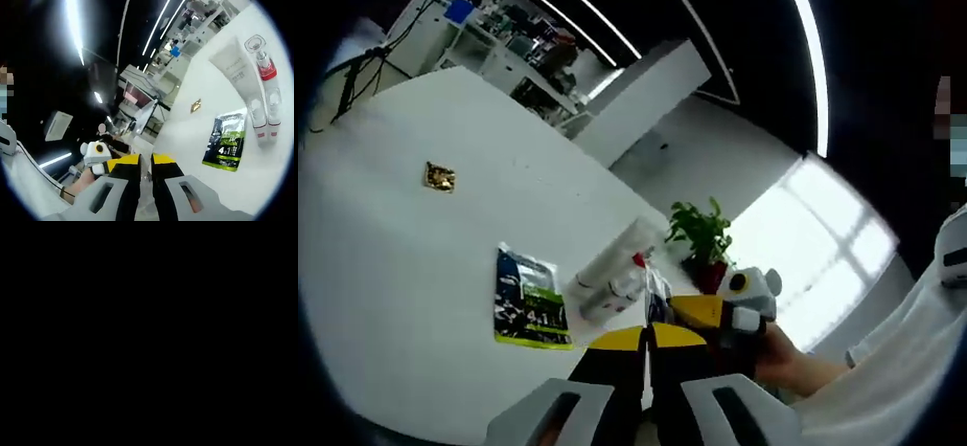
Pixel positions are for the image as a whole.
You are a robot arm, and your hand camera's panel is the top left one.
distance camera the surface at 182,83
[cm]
The distance between the lens and the surface at 182,83 is 78.9 cm.
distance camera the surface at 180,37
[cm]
The distance between the lens and the surface at 180,37 is 390.5 cm.
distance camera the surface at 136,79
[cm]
The distance between the lens and the surface at 136,79 is 437.7 cm.
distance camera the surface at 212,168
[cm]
The distance between the lens and the surface at 212,168 is 16.7 cm.
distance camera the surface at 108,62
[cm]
The distance between the lens and the surface at 108,62 is 47.8 cm.
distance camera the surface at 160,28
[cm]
The distance between the lens and the surface at 160,28 is 389.2 cm.
